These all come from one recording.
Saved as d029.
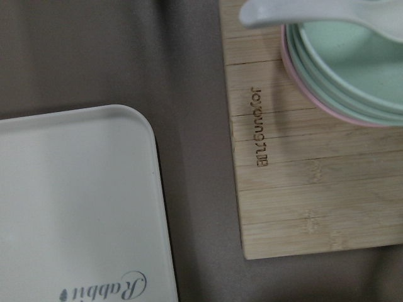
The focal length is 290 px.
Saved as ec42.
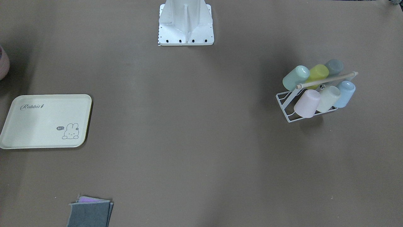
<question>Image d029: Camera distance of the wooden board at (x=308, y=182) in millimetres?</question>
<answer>The wooden board at (x=308, y=182) sits 260 millimetres from the camera.</answer>
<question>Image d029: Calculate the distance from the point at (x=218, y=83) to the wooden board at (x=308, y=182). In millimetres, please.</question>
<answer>A straight line from the point at (x=218, y=83) to the wooden board at (x=308, y=182) would be 122 millimetres long.</answer>
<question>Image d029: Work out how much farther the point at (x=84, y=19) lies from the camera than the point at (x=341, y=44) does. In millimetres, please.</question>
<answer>Along the viewing axis, the point at (x=84, y=19) lies beyond the point at (x=341, y=44) by 69 millimetres.</answer>
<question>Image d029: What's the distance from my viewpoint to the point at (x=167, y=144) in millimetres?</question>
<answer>The distance between the camera and the point at (x=167, y=144) comes out to 276 millimetres.</answer>
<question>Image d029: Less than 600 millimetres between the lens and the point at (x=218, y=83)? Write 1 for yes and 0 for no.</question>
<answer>1</answer>
